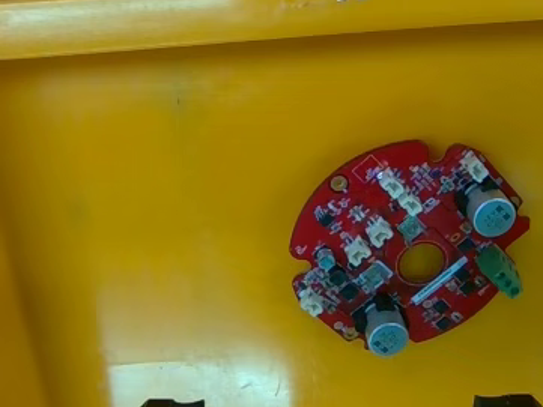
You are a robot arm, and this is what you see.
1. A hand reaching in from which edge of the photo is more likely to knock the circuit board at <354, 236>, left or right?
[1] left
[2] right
[2]
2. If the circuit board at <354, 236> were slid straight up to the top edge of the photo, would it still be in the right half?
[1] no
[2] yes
[2]
